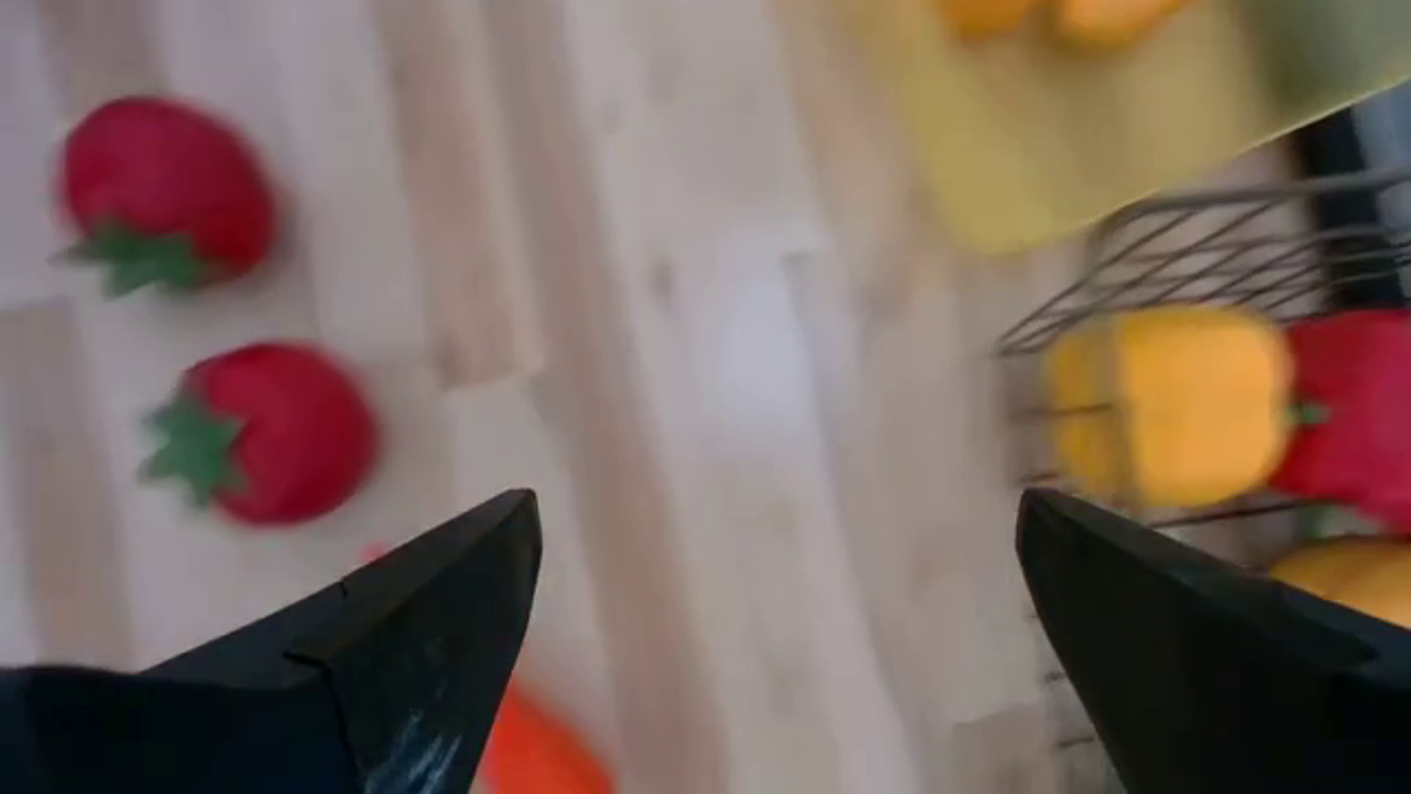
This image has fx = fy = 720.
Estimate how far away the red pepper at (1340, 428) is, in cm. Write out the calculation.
Physical span ≈ 7.1 cm
Edges: (1340, 314), (1340, 501)
Apparent span = 501 - 314 = 187 px
Depth = focal length * physical span / apparent span = 720 * 7.1 / 187 = 27.3 cm
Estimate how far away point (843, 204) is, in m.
0.320
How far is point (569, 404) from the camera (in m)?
0.304
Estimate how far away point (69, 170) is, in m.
0.239
